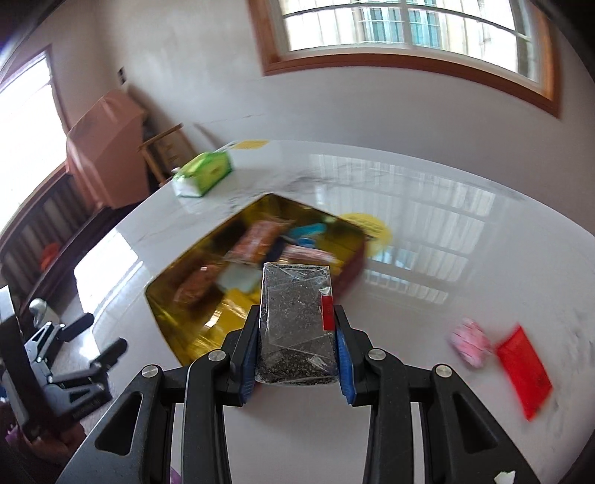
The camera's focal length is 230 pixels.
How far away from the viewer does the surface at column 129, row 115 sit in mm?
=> About 1385 mm.
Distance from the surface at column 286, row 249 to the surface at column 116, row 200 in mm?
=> About 2191 mm.
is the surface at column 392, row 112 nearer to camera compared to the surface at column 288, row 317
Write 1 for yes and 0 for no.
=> 0
